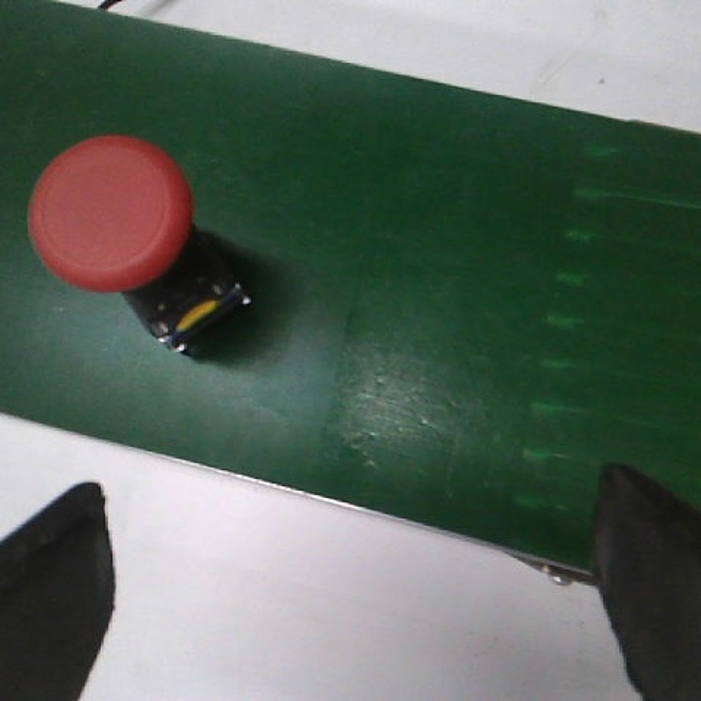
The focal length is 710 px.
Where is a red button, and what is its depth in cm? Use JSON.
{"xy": [111, 205], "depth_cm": 16.7}
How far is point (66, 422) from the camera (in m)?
0.23
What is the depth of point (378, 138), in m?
0.24
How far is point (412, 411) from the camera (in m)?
0.23
